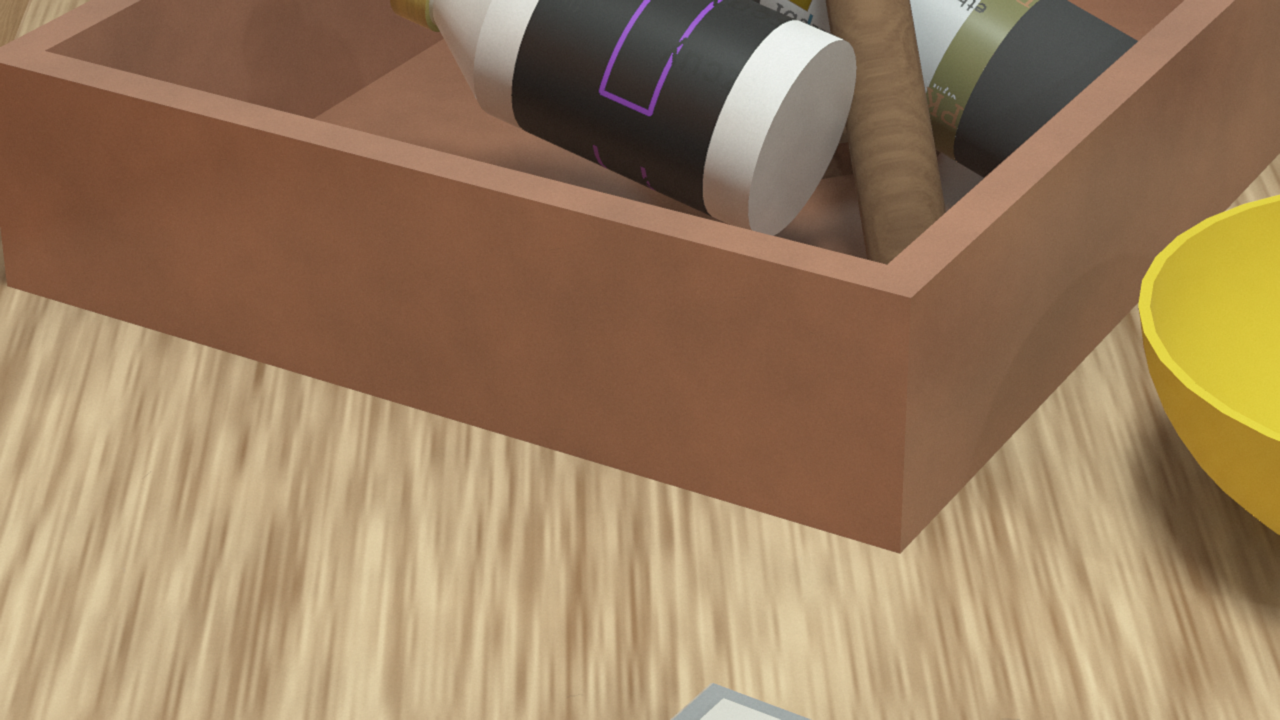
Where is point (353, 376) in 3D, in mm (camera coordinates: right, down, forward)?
(-81, 5, 874)

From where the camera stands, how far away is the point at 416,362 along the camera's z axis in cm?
85.9

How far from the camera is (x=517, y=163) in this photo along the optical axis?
1.000 m

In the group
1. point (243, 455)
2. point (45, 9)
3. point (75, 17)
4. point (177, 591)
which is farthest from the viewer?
point (45, 9)

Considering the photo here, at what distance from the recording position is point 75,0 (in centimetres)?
113.0

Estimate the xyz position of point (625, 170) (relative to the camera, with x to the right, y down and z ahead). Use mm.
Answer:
(-4, -55, 892)

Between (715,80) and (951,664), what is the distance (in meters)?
0.195

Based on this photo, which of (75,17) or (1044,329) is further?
(75,17)

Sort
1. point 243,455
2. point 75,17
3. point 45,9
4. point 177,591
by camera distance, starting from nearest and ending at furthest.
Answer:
point 177,591, point 243,455, point 75,17, point 45,9

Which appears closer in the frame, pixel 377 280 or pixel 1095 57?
pixel 377 280

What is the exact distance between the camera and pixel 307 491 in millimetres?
828

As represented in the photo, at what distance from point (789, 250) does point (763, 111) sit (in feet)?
0.273

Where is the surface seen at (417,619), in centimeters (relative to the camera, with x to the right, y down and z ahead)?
(-5.6, 6.5, 77.4)

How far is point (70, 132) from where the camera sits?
89.0cm

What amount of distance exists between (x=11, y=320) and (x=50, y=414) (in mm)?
60

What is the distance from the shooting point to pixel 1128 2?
1116mm

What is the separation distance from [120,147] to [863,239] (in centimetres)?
22.9

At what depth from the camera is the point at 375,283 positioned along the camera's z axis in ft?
2.802

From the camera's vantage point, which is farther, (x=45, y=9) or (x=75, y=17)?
(x=45, y=9)

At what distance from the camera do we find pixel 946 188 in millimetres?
982

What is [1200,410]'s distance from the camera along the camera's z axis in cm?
75.9

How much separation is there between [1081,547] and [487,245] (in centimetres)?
17.6

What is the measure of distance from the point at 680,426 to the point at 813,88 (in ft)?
0.382
